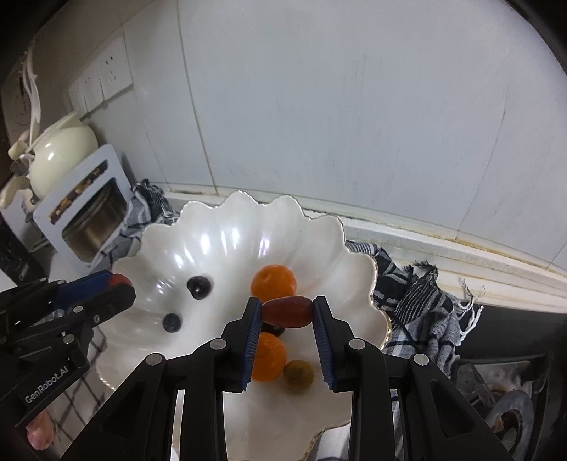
the spot at (323, 389) distance from lens: 15.2 centimetres
lens-to-spot at (327, 84) distance: 15.7 centimetres
farther item, the spot at (140, 266) vs the spot at (411, 80): the spot at (140, 266)
real distance the spot at (323, 389) to the spot at (411, 80): 27.5 centimetres
3D distance between the spot at (132, 122) and the spot at (140, 266): 23.2 centimetres
